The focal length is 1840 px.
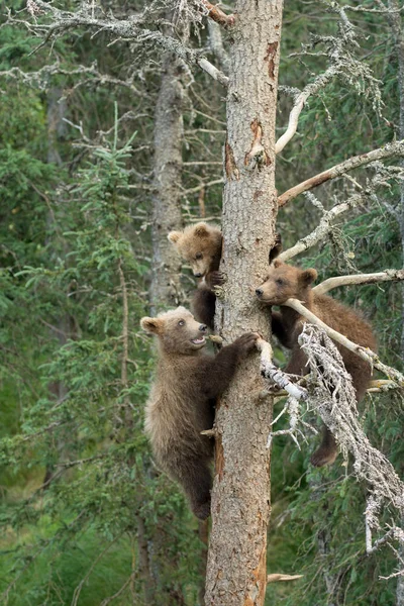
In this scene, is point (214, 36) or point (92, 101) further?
point (92, 101)

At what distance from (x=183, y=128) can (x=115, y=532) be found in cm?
550

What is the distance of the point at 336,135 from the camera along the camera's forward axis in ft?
66.3

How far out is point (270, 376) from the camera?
1080 cm

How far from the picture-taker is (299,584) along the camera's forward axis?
19109 millimetres

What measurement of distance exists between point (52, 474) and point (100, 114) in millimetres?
5646

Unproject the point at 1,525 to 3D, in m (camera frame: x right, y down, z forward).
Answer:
(-2.43, 2.70, 22.33)

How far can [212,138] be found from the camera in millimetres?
24391

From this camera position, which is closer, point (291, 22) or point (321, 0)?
point (321, 0)

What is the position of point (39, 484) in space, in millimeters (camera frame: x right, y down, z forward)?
(-2691, 3009, 30594)

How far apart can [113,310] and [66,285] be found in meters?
1.83

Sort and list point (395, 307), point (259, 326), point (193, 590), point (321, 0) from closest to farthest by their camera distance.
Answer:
1. point (259, 326)
2. point (321, 0)
3. point (395, 307)
4. point (193, 590)

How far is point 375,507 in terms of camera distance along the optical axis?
31.2ft

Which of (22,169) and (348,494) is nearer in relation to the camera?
(348,494)

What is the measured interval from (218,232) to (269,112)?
13.9ft

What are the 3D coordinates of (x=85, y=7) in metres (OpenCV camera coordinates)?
(-0.88, -2.22, 13.84)

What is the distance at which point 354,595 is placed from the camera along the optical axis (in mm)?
18562

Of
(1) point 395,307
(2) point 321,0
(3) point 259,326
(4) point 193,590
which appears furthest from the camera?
(4) point 193,590

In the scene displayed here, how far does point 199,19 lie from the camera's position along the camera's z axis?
1186cm

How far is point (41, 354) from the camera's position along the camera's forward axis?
89.9ft

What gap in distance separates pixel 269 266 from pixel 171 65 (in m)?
10.7

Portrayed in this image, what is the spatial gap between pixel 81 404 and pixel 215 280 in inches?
316

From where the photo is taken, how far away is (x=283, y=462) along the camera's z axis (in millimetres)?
23312
